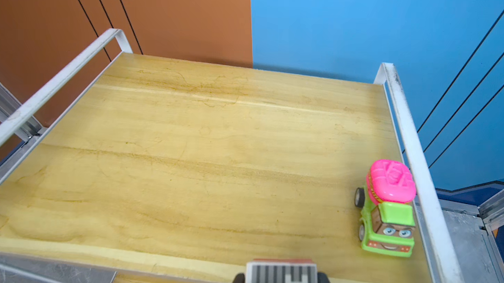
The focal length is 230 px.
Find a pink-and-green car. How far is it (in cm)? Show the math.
Position in the image: (384, 198)
Opposite edges: (361, 208), (412, 208)
Span in pixels = 412 - 361 = 51 px
True span ≈ 2.9 cm
Depth = focal length · true span / span in pixels = 230 · 2.9 / 51 = 13.1 cm
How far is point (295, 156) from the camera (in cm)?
19.0
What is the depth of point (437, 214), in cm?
14.0
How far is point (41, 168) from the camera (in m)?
0.17
